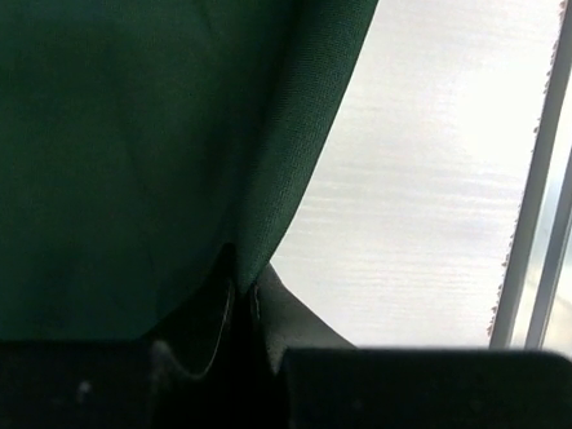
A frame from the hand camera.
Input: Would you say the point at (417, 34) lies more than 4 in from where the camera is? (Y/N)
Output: Y
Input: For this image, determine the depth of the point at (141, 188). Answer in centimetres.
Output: Roughly 17.8 cm.
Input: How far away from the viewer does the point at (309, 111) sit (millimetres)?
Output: Roughly 166 mm from the viewpoint.
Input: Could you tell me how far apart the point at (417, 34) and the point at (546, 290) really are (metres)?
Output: About 0.136 m.
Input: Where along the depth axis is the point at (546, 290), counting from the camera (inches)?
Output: 9.7 in or so.
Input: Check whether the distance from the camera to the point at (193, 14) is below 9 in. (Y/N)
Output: Y
